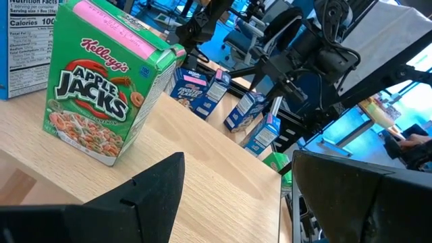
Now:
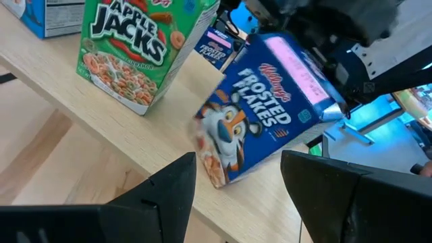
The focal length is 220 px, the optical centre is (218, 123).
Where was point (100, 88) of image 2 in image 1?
[68, 143]
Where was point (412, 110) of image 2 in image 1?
[380, 121]
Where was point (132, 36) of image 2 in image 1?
[95, 96]
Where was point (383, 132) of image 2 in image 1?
[358, 144]
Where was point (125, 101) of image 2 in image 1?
[93, 154]
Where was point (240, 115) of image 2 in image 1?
moved
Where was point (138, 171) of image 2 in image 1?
hidden
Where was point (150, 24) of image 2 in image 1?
[111, 87]
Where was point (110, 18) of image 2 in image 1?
[73, 82]
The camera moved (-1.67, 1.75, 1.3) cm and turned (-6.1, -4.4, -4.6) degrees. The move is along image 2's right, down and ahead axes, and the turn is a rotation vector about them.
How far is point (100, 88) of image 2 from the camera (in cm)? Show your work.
In image 1: (68, 143)
Lens distortion: small
With the camera's turn undone = (68, 143) rotated by (6.1, 4.4, 4.6) degrees = (92, 108)
Shift in y = 108 - 88 = 20 px
Pixels from centre = 108 - 123 = -15 px
Depth = (focal length * move down - pixels from centre * move ahead) / shift = (220 * 1.75 - (-15) * 1.3) / 20 = (385 - (-19.5)) / 20 = 404.5 / 20 = 20.2 cm
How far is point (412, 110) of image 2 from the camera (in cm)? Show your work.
In image 1: (380, 121)
Lens distortion: small
With the camera's turn undone = (380, 121) rotated by (6.1, 4.4, 4.6) degrees = (409, 111)
Shift in x = 409 - 412 = -3 px, too small to triangulate
Estimated depth ~ 286.7 cm
